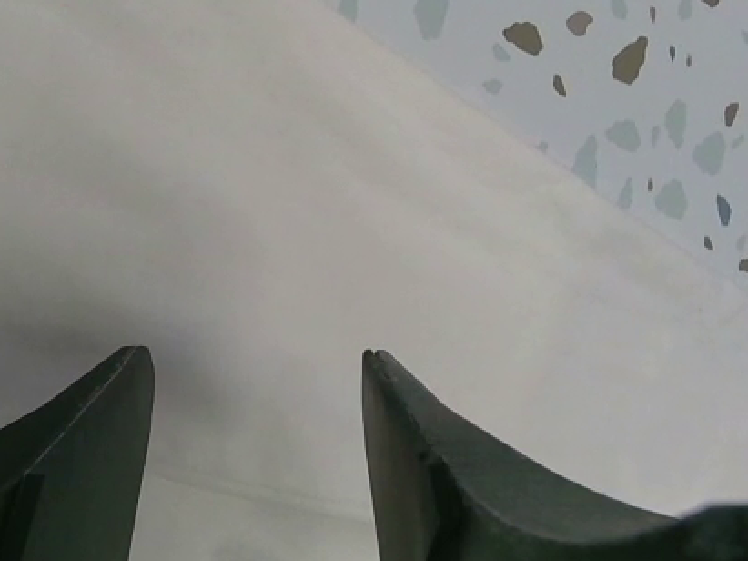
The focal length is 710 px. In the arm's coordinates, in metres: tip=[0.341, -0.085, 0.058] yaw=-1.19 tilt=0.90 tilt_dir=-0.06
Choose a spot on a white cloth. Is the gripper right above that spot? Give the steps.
White cloth: at (146, 148)
Going straight down, the gripper lands at: (175, 327)
Offset right in the picture ≈ -0.008 m
Offset up in the picture ≈ 0.047 m
Picture right, in the arm's axes = (cos(yaw), sin(yaw)) = (cos(-1.19), sin(-1.19)) = (0.372, -0.928)
Picture up, in the arm's axes = (-sin(yaw), cos(yaw)) = (0.928, 0.372)
Move = offset right · picture right + offset up · picture up = -0.008 · (0.372, -0.928) + 0.047 · (0.928, 0.372) = (0.041, 0.025) m
New position = tip + move = (0.341, -0.085) + (0.041, 0.025) = (0.382, -0.060) m
Distance to move = √(0.041² + 0.025²) = 0.048 m
Lined up (within 0.02 m)? 0.048 ≥ 0.02, so no
